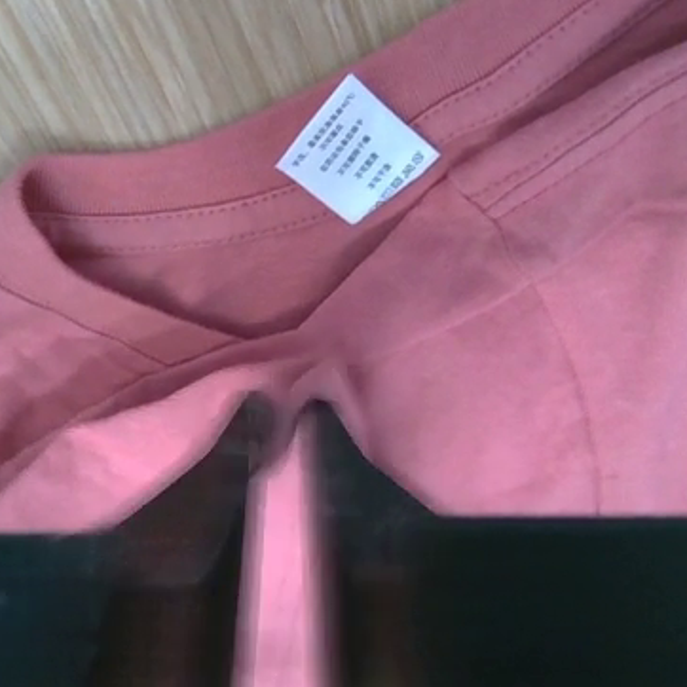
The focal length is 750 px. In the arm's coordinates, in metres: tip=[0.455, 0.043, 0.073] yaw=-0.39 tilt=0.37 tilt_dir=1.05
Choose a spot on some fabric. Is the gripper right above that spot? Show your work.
Fabric: at (625, 312)
Spot straight below the gripper: (277, 293)
Gap right in the picture ≈ 0.090 m
Gap up in the picture ≈ -0.001 m
Picture right, in the arm's axes = (cos(yaw), sin(yaw)) = (cos(-0.39), sin(-0.39)) = (0.925, -0.380)
Picture up, in the arm's axes = (-sin(yaw), cos(yaw)) = (0.380, 0.925)
Move = gap right × picture right + gap up × picture up = 0.090 × (0.925, -0.380) + (-0.001) × (0.380, 0.925) = (0.083, -0.035) m
Goal = tip + move = (0.455, 0.043) + (0.083, -0.035) = (0.538, 0.008) m
Length of the move = √(0.083² + (-0.035)²) = 0.090 m
Lined up (within 0.02 m)? 0.090 ≥ 0.02, so no
